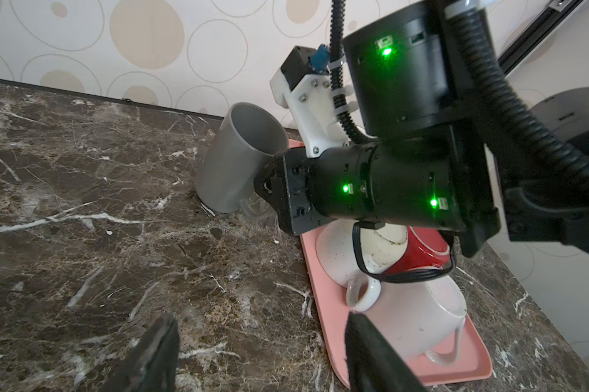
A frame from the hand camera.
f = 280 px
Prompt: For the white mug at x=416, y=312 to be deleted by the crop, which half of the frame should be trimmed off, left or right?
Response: right

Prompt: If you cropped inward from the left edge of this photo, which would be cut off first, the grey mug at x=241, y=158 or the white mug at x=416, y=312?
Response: the grey mug

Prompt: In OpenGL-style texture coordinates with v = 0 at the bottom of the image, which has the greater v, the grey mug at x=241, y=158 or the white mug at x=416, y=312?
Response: the grey mug

